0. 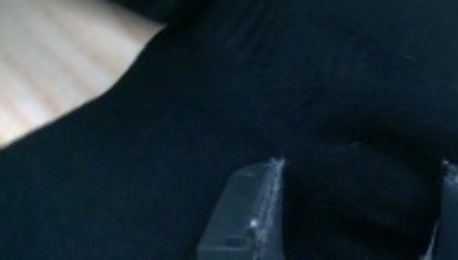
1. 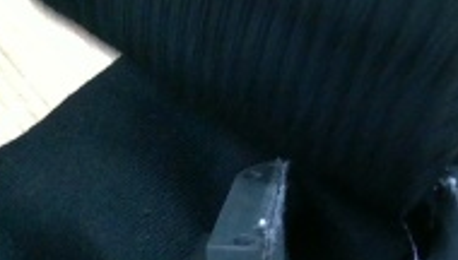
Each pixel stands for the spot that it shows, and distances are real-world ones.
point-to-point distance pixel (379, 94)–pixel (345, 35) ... 10 mm
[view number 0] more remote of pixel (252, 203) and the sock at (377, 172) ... The sock at (377, 172)
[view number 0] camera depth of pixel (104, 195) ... 107 mm
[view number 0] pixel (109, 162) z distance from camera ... 111 mm
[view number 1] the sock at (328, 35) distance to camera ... 75 mm
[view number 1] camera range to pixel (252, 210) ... 77 mm
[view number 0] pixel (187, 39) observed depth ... 135 mm
